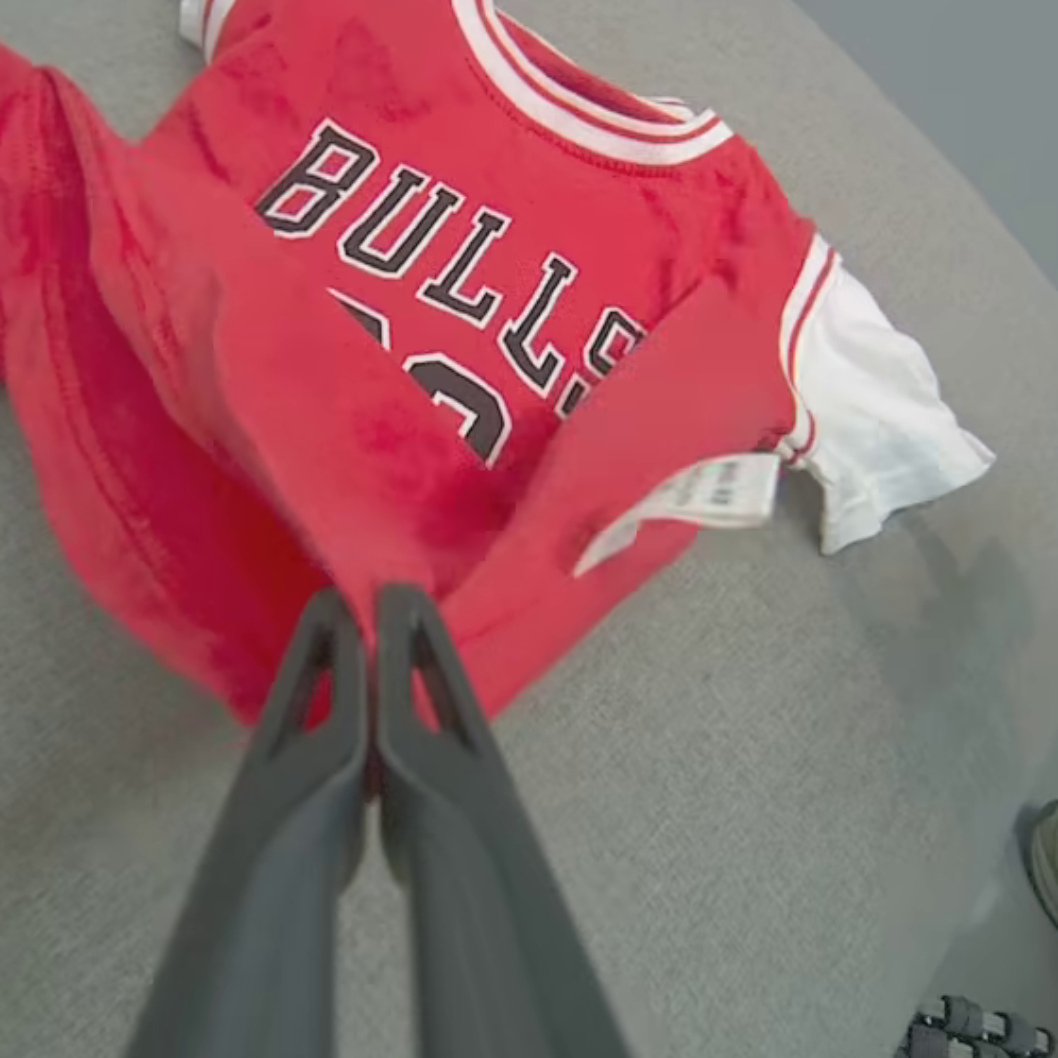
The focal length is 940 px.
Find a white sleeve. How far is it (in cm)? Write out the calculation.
Location: (887, 450)
Opposite edges: (805, 314), (909, 505)
Size in pixels = √((909 - 805)² + (505 - 314)²) = 217 px
Actual size ≈ 8.8 cm
Distance = focal length · actual size / size in pixels = 940 · 8.8 / 217 = 38.1 cm
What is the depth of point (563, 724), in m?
0.29
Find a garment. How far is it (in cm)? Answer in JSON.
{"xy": [297, 305], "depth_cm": 24.9}
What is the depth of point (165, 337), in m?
0.22
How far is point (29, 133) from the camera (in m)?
0.24
